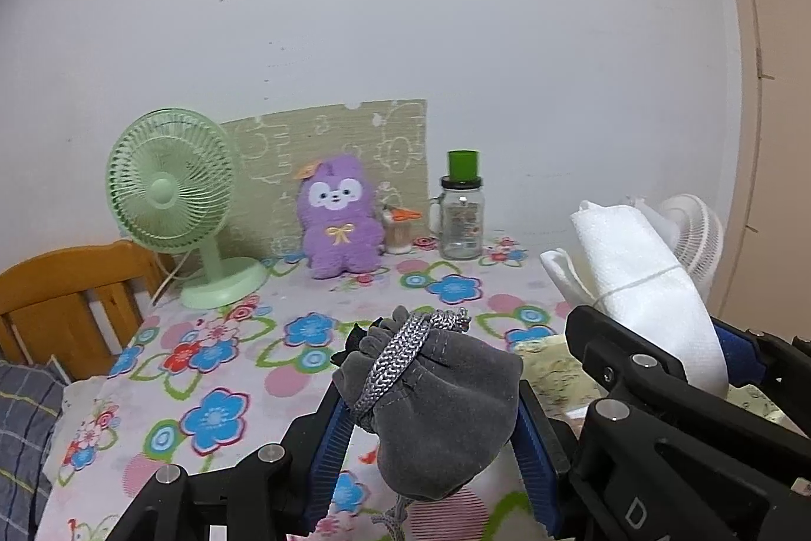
Q: Before I do anything, I need to know how wide the purple plush is. In m, please. Tell me briefly.
A: Best guess: 0.127 meters.
Q: Out of the green fan at (170, 167) and the white fan at (688, 226), which one is the farther away? Tell me briefly.
A: The white fan, I'd say.
